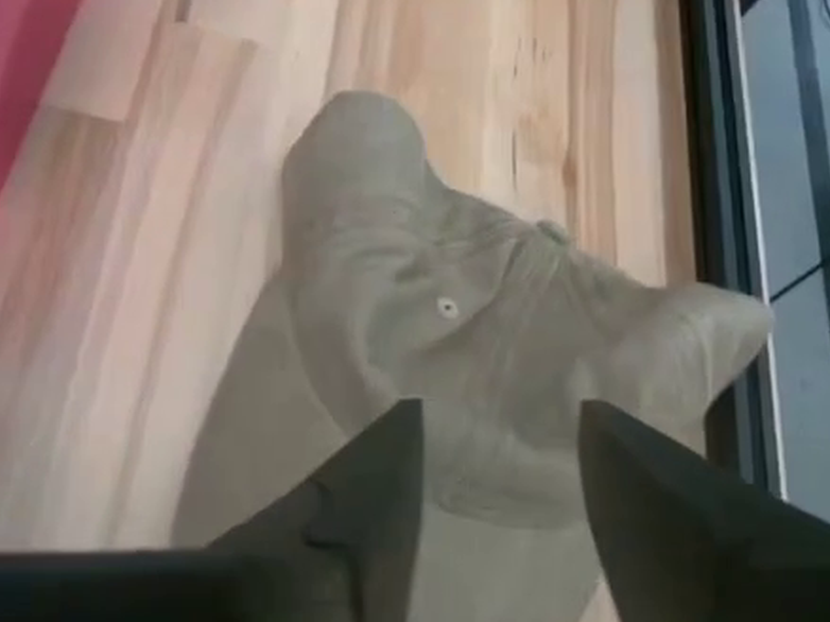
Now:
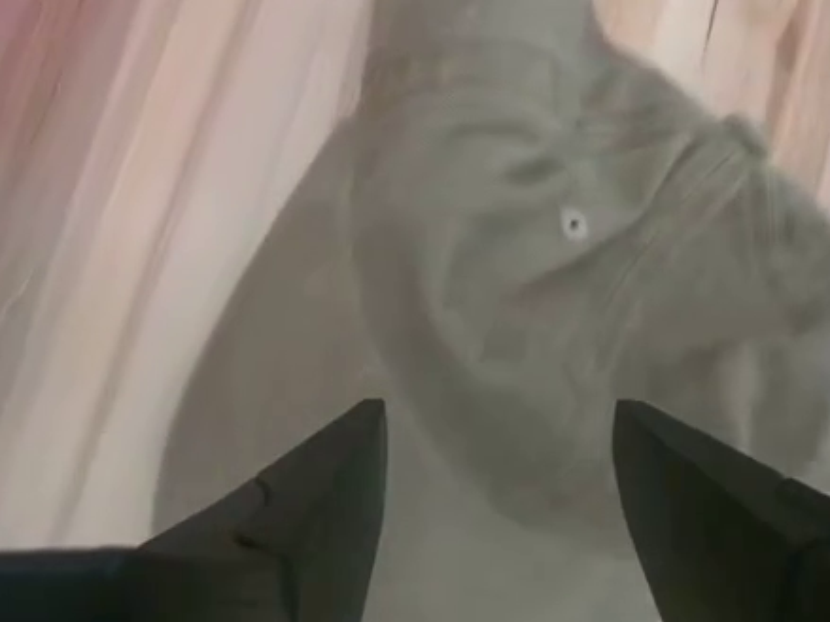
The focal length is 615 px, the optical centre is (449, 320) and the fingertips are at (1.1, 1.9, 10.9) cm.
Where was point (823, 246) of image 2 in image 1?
[624, 293]
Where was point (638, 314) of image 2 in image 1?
[511, 360]
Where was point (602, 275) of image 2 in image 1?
[478, 339]
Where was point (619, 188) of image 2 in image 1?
[475, 280]
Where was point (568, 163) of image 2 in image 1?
[435, 268]
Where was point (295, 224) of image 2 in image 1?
[250, 347]
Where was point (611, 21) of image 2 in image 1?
[447, 176]
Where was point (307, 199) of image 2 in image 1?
[256, 326]
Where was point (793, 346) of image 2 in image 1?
[610, 357]
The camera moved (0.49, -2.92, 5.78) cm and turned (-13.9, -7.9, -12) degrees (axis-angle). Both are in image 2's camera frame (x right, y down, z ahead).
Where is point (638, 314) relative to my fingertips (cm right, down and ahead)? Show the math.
Same point in image 1: (511, 360)
Lens distortion: small
Corrected for the turn = (511, 360) rotated by (13.9, 7.9, 12) degrees = (605, 231)
Disparity in y = 231 - 314 = -83 px
Pixels from centre = 231 - 320 = -89 px
Depth = (focal length × move down - pixels from centre × move ahead) / disparity = (615 × (-2.92) - (-89) × 5.78) / (-83) = (-1795.8 - (-514.42)) / (-83) = -1281.38 / (-83) = 15.4 cm
Right of the camera = (x - centre x) × depth / focal length = (638 - 449) × 15.4 / 615 = 4.7 cm
Down from the camera = (y - centre y) × depth / focal length = (314 - 320) × 15.4 / 615 = -0.2 cm
From the fingertips = (right, down, depth) - fingertips = (4.7, -0.2, 15.4) - (1.1, 1.9, 10.9) = (3.6, -2.1, 4.5) cm
Between the fingers? no
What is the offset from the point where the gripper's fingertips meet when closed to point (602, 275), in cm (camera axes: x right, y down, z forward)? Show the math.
Same point in image 1: (478, 339)
Lens distortion: small
Corrected for the turn = (478, 339) rotated by (13.9, 7.9, 12) degrees = (577, 203)
Disparity in y = 203 - 275 = -72 px
Pixels from centre = 203 - 320 = -117 px
Depth = (focal length × move down - pixels from centre × move ahead) / disparity = (615 × (-2.92) - (-117) × 5.78) / (-72) = (-1795.8 - (-676.26)) / (-72) = -1119.54 / (-72) = 15.5 cm
Right of the camera = (x - centre x) × depth / focal length = (602 - 449) × 15.5 / 615 = 3.9 cm
Down from the camera = (y - centre y) × depth / focal length = (275 - 320) × 15.5 / 615 = -1.1 cm
From the fingertips = (right, down, depth) - fingertips = (3.9, -1.1, 15.5) - (1.1, 1.9, 10.9) = (2.8, -3.0, 4.6) cm
Between the fingers? no
